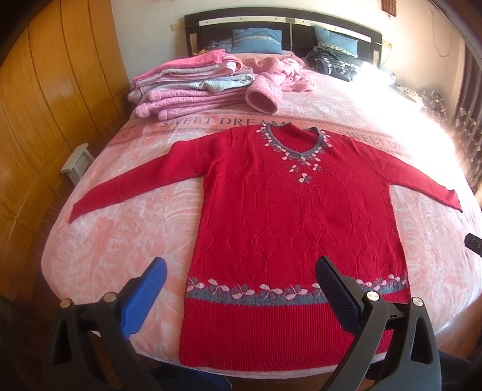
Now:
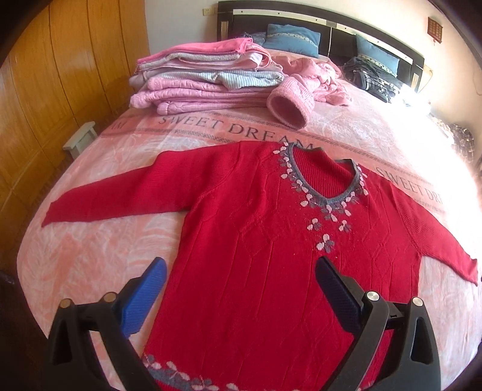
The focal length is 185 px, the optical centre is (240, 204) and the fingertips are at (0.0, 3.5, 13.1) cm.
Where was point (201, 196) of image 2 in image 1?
[212, 164]
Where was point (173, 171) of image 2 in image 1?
[186, 153]
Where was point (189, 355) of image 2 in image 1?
[225, 268]
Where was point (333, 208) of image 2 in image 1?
[306, 158]
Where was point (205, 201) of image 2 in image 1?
[216, 166]
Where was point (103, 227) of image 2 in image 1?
[137, 200]
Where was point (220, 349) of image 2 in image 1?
[248, 256]
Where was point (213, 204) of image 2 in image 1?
[222, 167]
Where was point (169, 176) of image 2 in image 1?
[184, 157]
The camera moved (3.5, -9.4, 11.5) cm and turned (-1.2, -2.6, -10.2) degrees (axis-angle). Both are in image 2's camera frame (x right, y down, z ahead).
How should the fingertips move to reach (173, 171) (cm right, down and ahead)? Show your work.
Same point in image 1: (186, 153)
Lens distortion: small
Corrected for the turn = (186, 153) rotated by (1.2, 2.6, 10.2) degrees = (205, 141)
Shift in x = 205 - 173 = 32 px
Pixels from centre = 205 - 240 = -35 px
Depth = (focal length * move right - pixels from centre * move ahead) / shift = (185 * 3.5 - (-35) * 11.5) / 32 = (647.5 - (-402.5)) / 32 = 1050 / 32 = 32.8 cm
Right of the camera ≈ -12.7 cm
Down from the camera ≈ -6.3 cm
Offset = (right, down, depth) - fingertips = (-12.7, -6.3, 32.8) - (0.0, 3.5, 13.1) = (-12.7, -9.8, 19.7) cm
Would closing now pinch that exact spot? no
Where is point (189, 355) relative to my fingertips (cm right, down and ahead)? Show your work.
Same point in image 1: (225, 268)
Lens distortion: too large to triangulate
Depth by eye ≈ 16.0 cm
Right of the camera ≈ -6.1 cm
Down from the camera ≈ 18.0 cm
Offset = (right, down, depth) - fingertips = (-6.1, 18.0, 16.0) - (0.0, 3.5, 13.1) = (-6.1, 14.5, 2.9) cm
Would closing now pinch that exact spot? no
